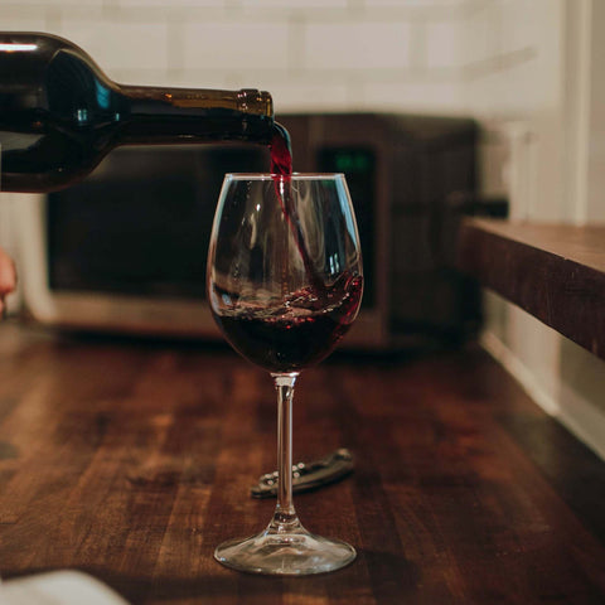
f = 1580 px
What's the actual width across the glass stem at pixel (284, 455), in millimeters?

8 mm.

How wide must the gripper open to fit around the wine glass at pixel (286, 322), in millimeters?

73 mm.

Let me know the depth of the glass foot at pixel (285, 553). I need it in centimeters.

86.6 cm.

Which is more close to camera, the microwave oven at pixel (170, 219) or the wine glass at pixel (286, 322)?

The wine glass.

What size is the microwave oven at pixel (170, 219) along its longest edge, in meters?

0.483 m.

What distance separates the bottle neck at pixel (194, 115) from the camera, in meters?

0.905 m.

